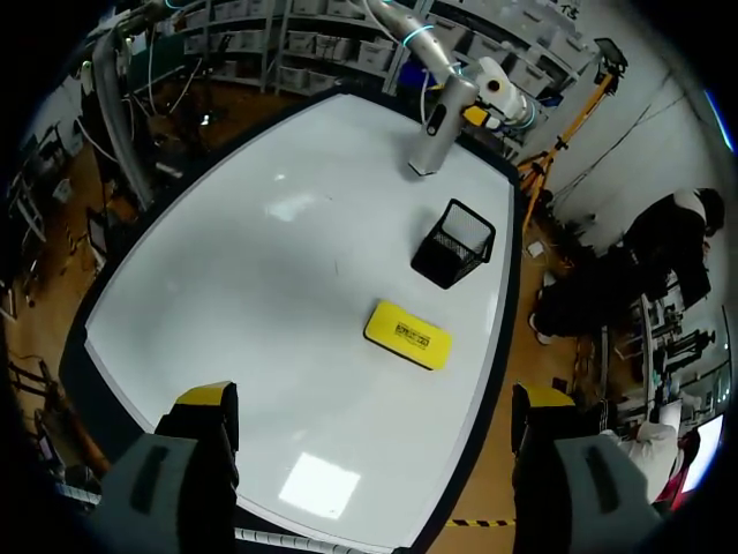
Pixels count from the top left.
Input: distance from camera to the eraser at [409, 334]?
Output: 29.3 cm
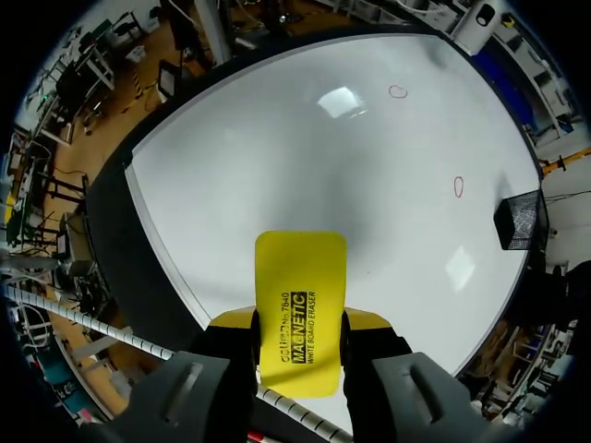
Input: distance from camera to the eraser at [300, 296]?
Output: 8.9 cm
